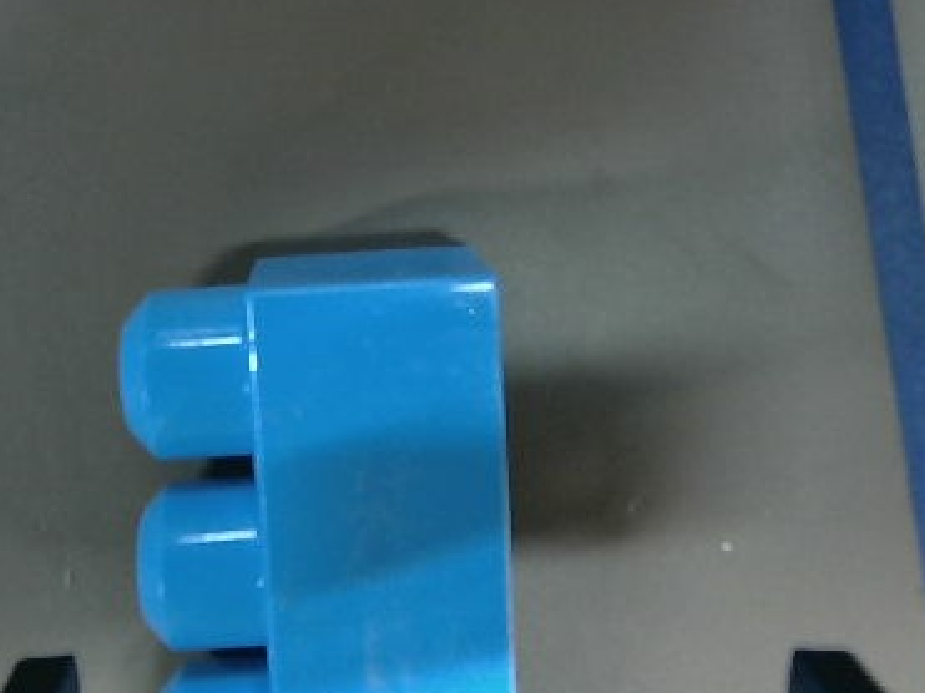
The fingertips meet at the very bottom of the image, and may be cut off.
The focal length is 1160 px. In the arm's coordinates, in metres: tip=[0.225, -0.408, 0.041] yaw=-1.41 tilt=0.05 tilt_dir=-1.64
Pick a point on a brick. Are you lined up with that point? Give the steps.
Brick: pixel (347, 549)
Where the gripper would land: (428, 612)
Gap right in the image: about -0.012 m
Gap up in the image: about 0.010 m
Image right, in the arm's axes = (cos(yaw), sin(yaw)) = (cos(-1.41), sin(-1.41)) = (0.160, -0.987)
Image up, in the arm's axes = (-sin(yaw), cos(yaw)) = (0.987, 0.160)
Move = gap right * image right + gap up * image up = -0.012 * (0.160, -0.987) + 0.010 * (0.987, 0.160) = (0.008, 0.013) m
New position = tip + move = (0.225, -0.408) + (0.008, 0.013) = (0.233, -0.395) m
Distance to move = sqrt(0.008^2 + 0.013^2) = 0.015 m
Lined up (within 0.02 m)? 0.015 < 0.02, so yes
